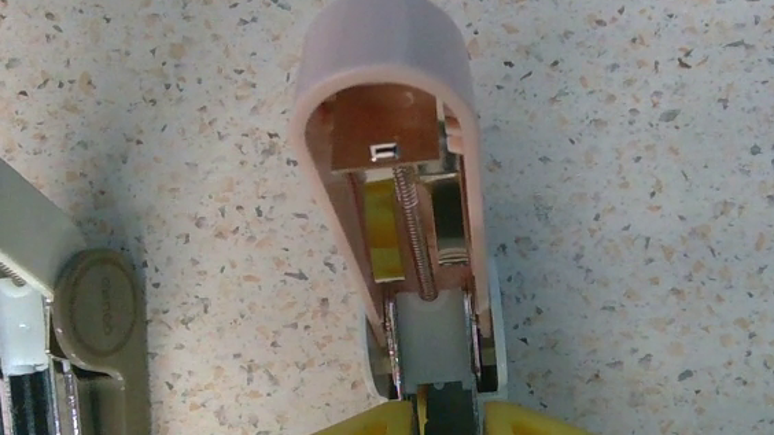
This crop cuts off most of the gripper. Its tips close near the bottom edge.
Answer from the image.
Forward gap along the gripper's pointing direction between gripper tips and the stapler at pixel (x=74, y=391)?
About 0.016 m
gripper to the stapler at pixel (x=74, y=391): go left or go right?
Left
